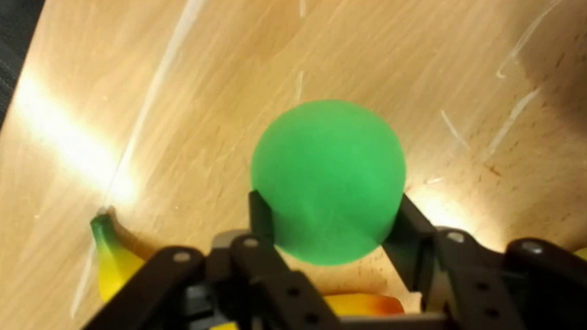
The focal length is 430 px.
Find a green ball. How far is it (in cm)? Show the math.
Position in the image: (328, 171)
Opposite edges: (270, 207), (402, 151)
Apparent size = √((402 - 270)² + (207 - 151)²) = 143 px
Physical size ≈ 4.9 cm
Distance from the camera = focal length · physical size / apparent size = 430 · 4.9 / 143 = 14.7 cm
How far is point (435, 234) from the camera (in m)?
0.13
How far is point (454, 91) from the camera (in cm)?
20.6
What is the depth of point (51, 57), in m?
0.20
